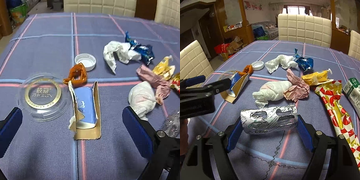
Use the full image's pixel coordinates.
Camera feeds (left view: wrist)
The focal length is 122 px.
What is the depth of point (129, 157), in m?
0.118
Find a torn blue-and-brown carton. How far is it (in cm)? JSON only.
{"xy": [86, 108], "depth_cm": 17.0}
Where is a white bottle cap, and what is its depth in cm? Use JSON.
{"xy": [85, 61], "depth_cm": 22.8}
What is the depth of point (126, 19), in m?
0.422
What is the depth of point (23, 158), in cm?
11.8
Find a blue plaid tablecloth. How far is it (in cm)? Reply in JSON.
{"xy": [43, 47], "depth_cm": 27.6}
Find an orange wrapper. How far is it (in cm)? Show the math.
Position in the image: (77, 75)
Endpoints: (69, 71), (87, 82)
Size in pixels = √((87 − 69)² + (82 − 71)²) = 21 px
Physical size ≈ 3.4 cm
Distance from the camera = focal length × physical size ÷ size in pixels = 122 × 3.4 ÷ 21 = 19.8 cm
